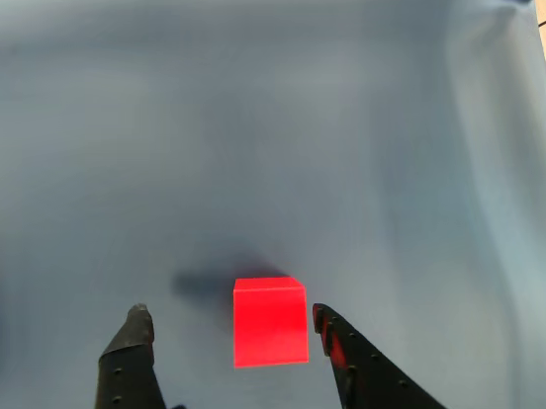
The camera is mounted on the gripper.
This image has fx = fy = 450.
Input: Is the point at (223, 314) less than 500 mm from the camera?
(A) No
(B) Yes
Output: B
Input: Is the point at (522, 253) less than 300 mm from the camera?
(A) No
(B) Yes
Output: B
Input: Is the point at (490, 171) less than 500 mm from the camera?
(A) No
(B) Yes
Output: B
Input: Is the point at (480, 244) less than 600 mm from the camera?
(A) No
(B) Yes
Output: B
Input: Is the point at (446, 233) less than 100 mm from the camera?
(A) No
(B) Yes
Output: A
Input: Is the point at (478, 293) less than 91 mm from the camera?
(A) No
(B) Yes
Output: A
